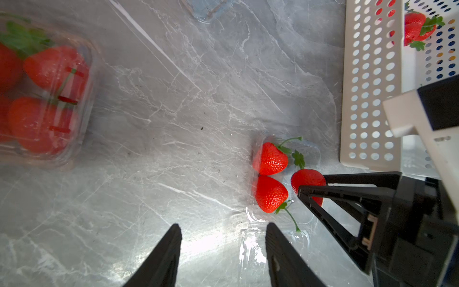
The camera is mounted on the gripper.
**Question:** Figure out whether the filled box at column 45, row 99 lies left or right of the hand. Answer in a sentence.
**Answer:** To center on the filled box at column 45, row 99, the arm must translate left.

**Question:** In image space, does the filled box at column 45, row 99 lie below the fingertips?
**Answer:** No.

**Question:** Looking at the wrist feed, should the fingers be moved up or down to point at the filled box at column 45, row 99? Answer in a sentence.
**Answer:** For the jaws to point directly at the filled box at column 45, row 99, the camera frame direction is up.

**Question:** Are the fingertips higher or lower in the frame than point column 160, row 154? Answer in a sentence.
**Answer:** The fingertips are lower in the frame.

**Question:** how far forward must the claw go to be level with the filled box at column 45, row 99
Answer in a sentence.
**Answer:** In the gripper's forward direction, the gap from the tips to the filled box at column 45, row 99 measures 2.3 inches.

